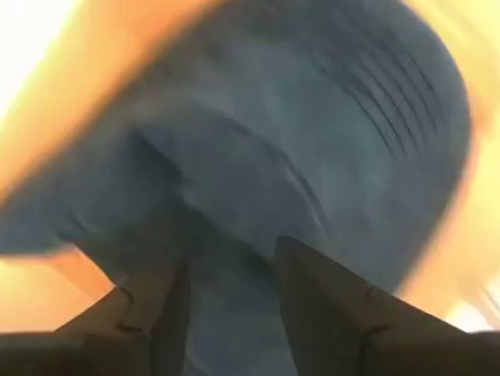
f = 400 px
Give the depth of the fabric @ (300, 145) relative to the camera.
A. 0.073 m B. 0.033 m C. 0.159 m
C
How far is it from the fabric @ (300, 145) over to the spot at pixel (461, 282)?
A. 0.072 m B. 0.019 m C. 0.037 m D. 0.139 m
D
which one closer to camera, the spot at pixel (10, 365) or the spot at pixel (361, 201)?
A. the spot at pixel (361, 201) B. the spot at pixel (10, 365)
B
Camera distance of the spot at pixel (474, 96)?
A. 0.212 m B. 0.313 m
A
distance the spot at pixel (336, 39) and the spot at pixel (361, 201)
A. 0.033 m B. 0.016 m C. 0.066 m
C
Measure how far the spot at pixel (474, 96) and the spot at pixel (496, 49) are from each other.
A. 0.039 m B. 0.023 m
B
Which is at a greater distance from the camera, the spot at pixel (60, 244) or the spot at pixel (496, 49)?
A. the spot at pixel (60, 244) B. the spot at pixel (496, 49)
B
